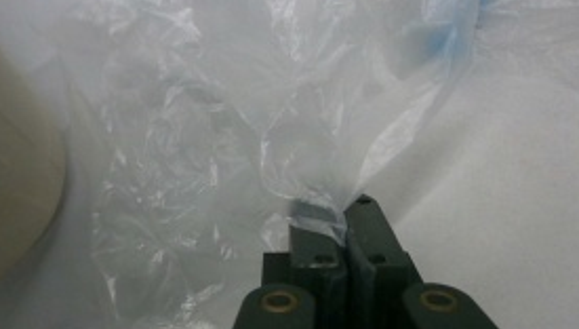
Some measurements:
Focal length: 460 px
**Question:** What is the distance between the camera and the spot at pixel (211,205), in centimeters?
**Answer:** ~10 cm

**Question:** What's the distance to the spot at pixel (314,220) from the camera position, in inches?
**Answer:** ~4 in

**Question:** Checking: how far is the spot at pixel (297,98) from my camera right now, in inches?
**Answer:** ~4 in

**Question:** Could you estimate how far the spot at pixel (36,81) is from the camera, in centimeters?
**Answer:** ~13 cm

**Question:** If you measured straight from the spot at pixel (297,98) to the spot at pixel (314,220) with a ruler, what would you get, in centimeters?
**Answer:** ~3 cm

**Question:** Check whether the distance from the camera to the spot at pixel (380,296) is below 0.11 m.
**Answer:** Yep

